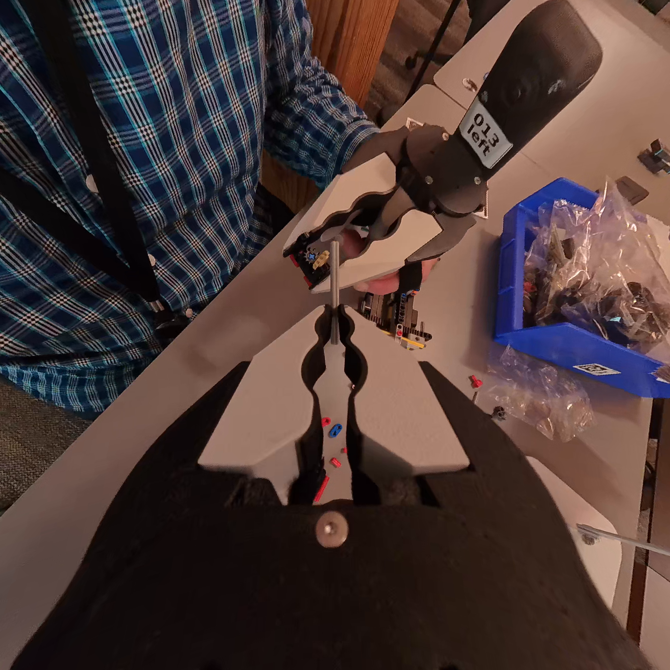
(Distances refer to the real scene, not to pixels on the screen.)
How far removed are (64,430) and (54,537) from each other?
2.806 ft

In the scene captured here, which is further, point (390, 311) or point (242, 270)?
point (390, 311)

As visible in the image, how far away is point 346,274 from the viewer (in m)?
0.178

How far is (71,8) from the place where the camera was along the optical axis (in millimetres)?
132

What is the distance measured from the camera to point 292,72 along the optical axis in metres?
0.310

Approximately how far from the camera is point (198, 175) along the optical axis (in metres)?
0.235

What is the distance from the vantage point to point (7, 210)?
0.160 metres

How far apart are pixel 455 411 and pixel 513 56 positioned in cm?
18.9

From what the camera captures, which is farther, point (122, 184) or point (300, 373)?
point (122, 184)

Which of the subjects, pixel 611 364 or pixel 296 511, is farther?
pixel 611 364

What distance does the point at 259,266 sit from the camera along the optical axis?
1.087 ft

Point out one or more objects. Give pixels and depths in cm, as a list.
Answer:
- partly built black model (395, 315): 32.8 cm
- long grey axle (334, 286): 15.0 cm
- tan gear (321, 260): 16.5 cm
- blue bin (536, 331): 31.6 cm

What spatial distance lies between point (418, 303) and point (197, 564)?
361 millimetres

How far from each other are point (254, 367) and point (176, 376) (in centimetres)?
22.5

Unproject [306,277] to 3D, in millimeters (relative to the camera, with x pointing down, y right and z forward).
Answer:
(-36, -18, 180)

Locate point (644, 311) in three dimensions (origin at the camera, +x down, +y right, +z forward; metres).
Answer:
(-0.025, 0.325, 0.296)

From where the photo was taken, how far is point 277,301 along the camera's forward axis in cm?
32.4

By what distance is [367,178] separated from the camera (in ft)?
0.620
